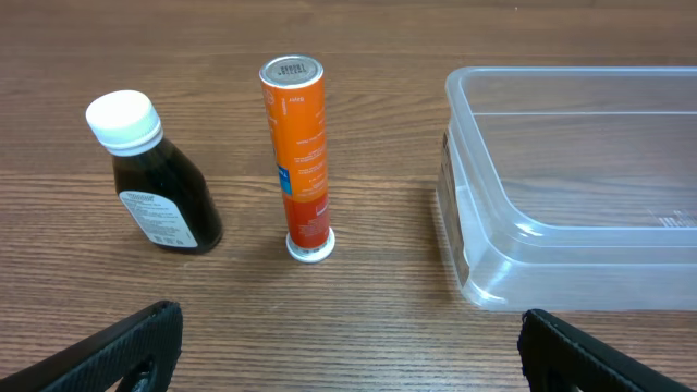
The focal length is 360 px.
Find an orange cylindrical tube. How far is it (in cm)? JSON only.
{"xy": [291, 74], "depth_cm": 14.9}
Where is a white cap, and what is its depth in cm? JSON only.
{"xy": [122, 115], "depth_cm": 16.9}
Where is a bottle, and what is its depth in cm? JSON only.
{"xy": [163, 194], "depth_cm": 20.0}
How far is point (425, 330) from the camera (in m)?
0.216
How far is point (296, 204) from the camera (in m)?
0.200
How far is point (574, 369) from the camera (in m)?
0.073
